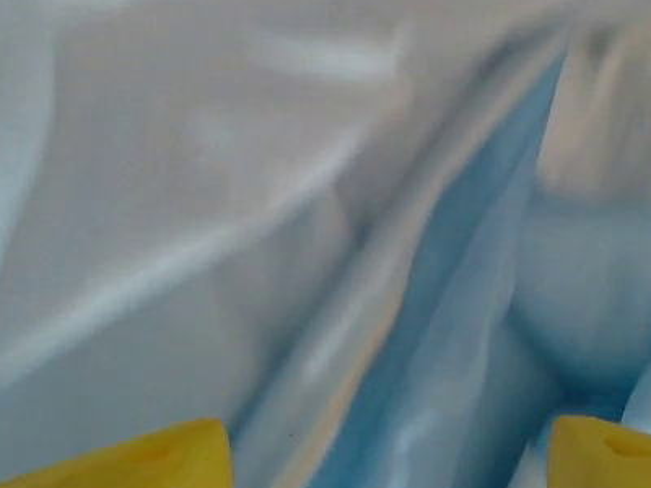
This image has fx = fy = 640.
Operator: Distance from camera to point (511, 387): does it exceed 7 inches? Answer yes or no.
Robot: Yes.
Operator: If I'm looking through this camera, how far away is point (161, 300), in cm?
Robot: 22.0 centimetres from the camera.
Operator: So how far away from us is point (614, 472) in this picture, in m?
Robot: Estimated at 0.071 metres.
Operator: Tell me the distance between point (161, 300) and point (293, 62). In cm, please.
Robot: The distance is about 9.0 centimetres.
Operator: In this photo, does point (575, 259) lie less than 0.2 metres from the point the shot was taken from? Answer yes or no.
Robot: No.
